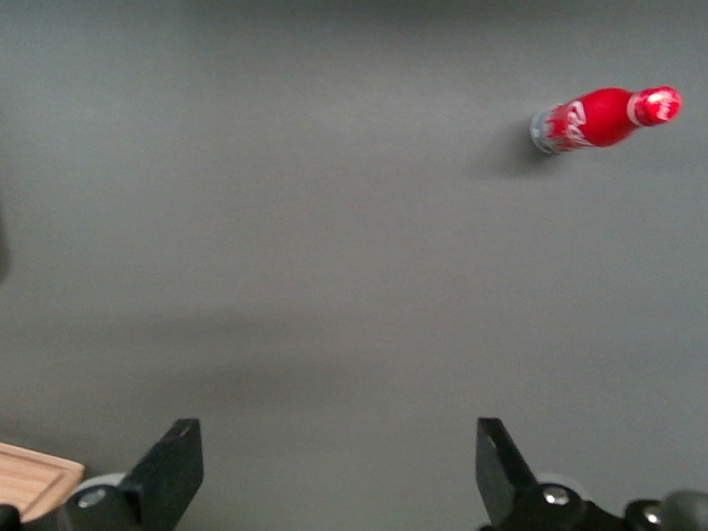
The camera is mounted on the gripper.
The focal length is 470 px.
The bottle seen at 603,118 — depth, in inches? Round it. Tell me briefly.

Its depth is about 15 in.

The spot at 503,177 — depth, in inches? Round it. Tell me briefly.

Its depth is about 21 in.

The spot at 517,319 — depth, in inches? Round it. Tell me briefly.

Its depth is about 22 in.

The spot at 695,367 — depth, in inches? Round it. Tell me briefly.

Its depth is about 23 in.

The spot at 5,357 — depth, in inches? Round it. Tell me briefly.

Its depth is about 21 in.

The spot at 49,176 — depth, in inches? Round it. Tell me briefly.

Its depth is about 20 in.

